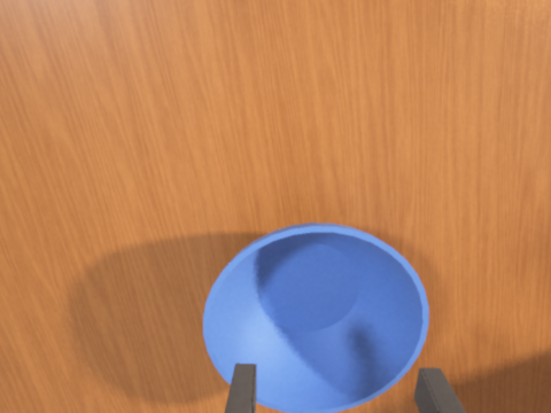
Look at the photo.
**Range to pixel (233, 220)?
Options: 12.4 centimeters | 23.1 centimeters**
23.1 centimeters

**How far is the bowl at (317, 317) from me, looking through this camera?
Options: 15.6 centimeters | 40.4 centimeters | 25.1 centimeters**
25.1 centimeters

**So how far away from us is pixel (344, 412) in this picture?
Options: 28.4 centimeters | 95.4 centimeters | 52.0 centimeters**
28.4 centimeters

**More than 10 centimeters between the camera and pixel (349, 239)?
Options: No | Yes**
Yes

**How far away from the viewer does pixel (511, 141) sit?
Options: 22.0 centimeters | 8.5 centimeters | 5.3 centimeters | 13.7 centimeters**
22.0 centimeters

**Camera distance of pixel (524, 176)?
Options: 37.1 centimeters | 22.7 centimeters | 60.8 centimeters**
22.7 centimeters

